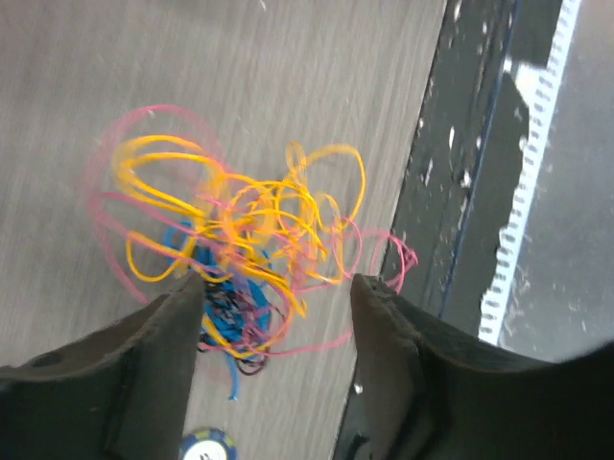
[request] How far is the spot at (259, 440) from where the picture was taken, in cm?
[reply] 27 centimetres
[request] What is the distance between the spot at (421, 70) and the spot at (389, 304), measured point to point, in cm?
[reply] 24 centimetres
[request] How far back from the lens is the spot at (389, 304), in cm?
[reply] 11 centimetres
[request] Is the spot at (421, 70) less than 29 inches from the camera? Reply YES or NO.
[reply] YES
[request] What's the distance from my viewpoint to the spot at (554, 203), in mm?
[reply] 361 millimetres
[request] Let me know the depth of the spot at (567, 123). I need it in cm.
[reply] 36 centimetres
